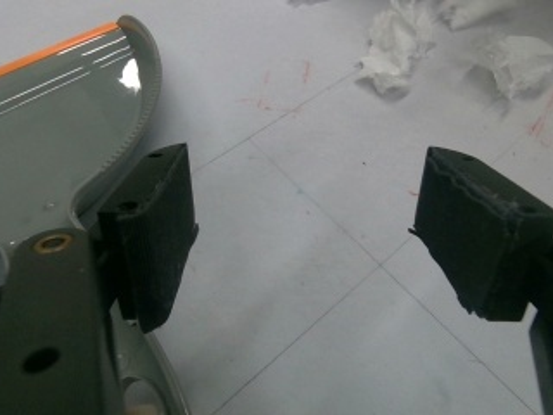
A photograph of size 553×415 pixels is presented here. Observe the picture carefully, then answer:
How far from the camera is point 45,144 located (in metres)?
0.194

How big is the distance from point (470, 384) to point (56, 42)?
0.953 ft

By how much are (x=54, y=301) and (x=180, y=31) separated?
8.84 inches

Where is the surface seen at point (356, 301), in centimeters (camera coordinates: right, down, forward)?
(3.2, 3.7, 14.8)

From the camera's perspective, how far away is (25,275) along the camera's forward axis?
6.7 centimetres

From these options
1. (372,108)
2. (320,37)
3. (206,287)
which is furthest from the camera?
(320,37)

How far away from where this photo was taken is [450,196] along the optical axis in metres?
0.091

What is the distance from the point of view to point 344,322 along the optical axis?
5.67 inches

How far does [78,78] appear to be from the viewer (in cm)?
21.8

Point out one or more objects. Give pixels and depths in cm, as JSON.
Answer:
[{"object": "dustpan", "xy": [11, 165], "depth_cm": 18.8}]

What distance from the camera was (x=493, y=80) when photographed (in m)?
0.210

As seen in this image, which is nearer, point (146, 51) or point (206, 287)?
point (206, 287)

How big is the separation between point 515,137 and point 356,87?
0.283 ft

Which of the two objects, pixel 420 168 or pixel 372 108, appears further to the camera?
pixel 372 108

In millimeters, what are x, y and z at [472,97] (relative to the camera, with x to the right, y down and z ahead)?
(108, -61, 204)

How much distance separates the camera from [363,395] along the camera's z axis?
130mm

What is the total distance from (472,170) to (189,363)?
0.114m

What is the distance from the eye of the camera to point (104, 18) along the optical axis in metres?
0.253
